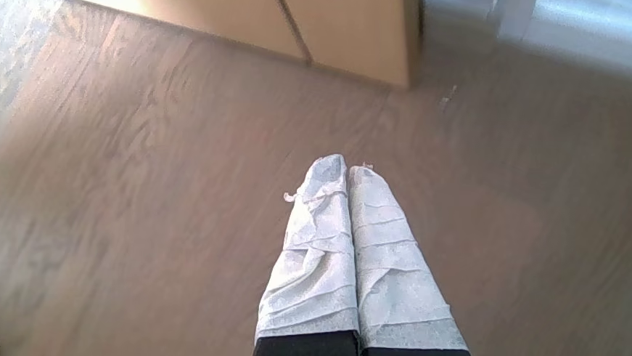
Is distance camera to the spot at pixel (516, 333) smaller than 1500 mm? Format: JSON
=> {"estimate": true}
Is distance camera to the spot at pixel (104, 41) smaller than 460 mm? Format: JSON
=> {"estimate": false}
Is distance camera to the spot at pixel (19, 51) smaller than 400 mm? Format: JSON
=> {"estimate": false}
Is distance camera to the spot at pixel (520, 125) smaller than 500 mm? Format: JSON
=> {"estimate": false}
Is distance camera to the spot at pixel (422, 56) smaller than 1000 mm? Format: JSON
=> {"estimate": true}
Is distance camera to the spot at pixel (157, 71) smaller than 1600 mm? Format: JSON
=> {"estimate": true}
